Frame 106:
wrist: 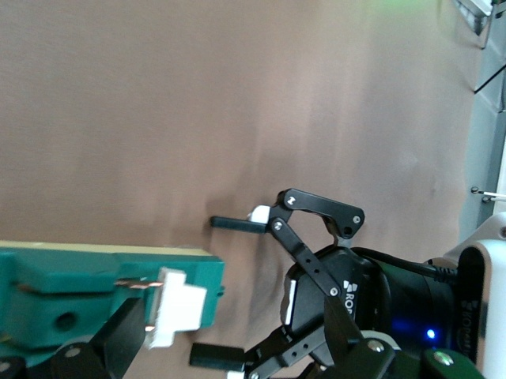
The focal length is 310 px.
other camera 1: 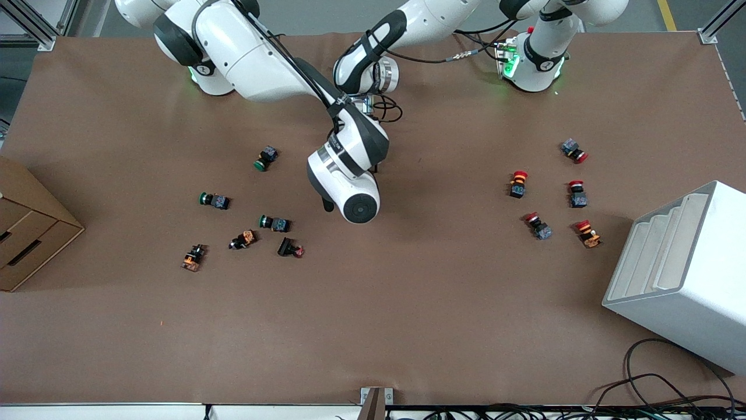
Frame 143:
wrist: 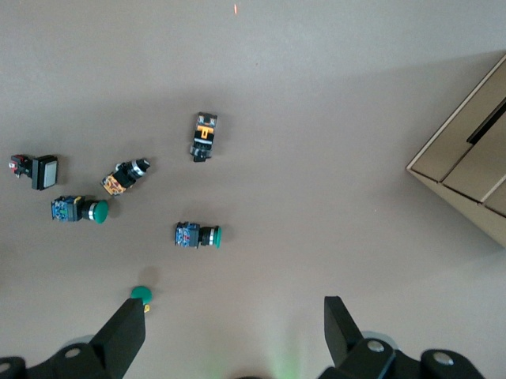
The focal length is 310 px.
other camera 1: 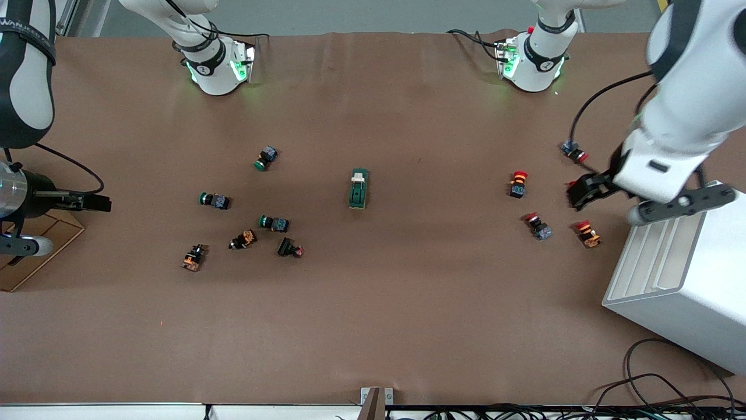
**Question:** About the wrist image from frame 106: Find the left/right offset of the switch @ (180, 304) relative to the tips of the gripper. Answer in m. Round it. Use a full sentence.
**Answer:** The left/right displacement of the switch @ (180, 304) relative to the tool tip is 0.03 m to the left.

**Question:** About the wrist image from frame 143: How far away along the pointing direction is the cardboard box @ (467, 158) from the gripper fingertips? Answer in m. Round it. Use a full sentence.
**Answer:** Ignoring sideways offset, the cardboard box @ (467, 158) is ahead of the fingertips along the tool axis by 0.29 m.

